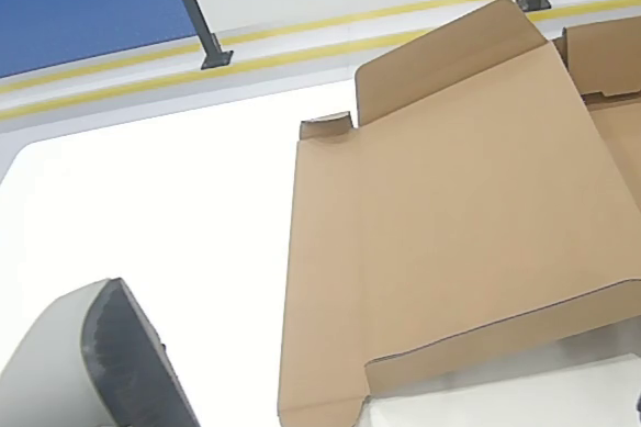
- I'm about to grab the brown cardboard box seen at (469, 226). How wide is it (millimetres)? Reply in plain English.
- The brown cardboard box seen at (469, 226) measures 266 millimetres across.
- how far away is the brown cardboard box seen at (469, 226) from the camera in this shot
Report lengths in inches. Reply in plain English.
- Along the camera's viewing axis, the brown cardboard box seen at (469, 226) is 15.7 inches out.
